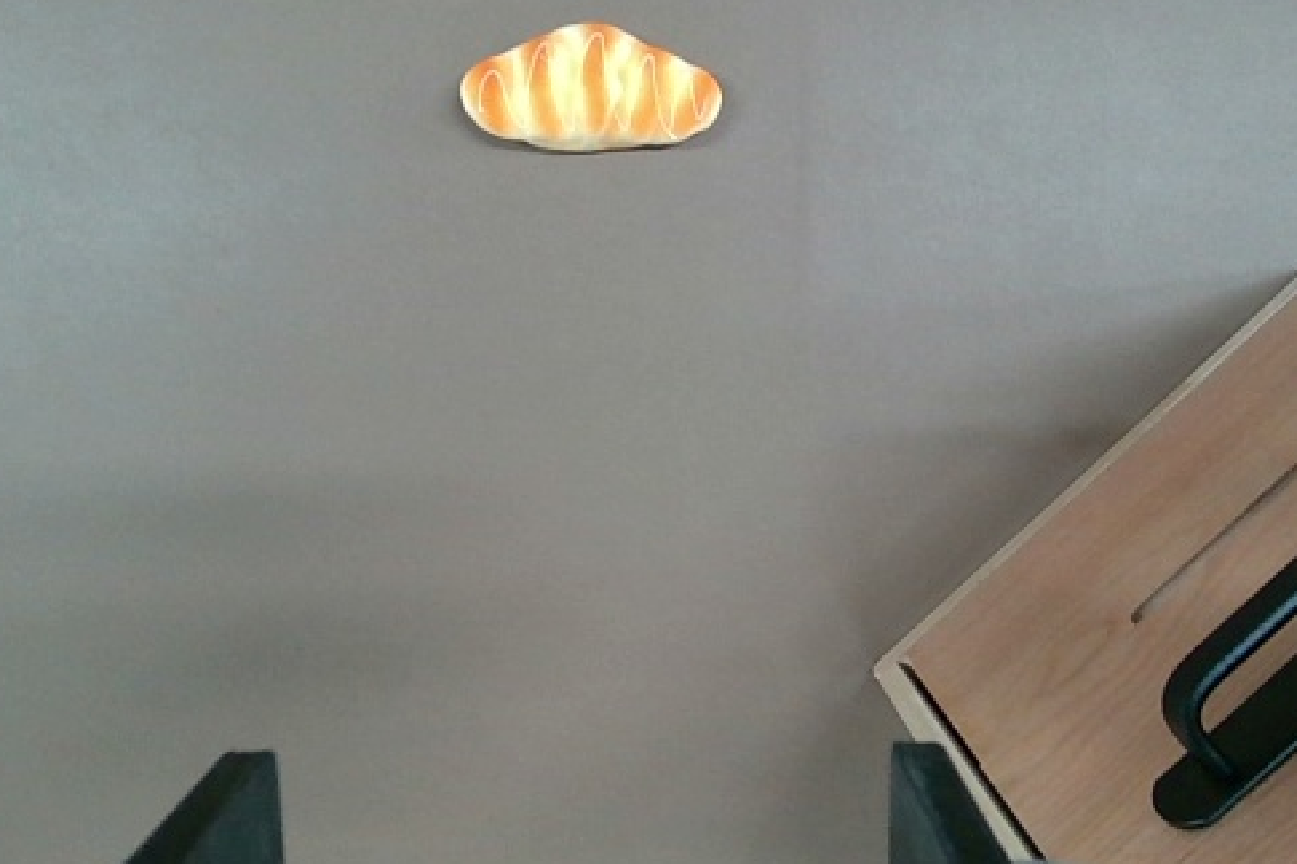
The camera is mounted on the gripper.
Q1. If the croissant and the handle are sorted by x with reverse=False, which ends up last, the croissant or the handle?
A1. the handle

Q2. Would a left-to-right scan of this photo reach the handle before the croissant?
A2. no

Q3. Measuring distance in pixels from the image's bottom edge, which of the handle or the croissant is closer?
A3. the handle

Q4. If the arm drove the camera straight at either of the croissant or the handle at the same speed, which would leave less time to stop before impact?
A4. the handle

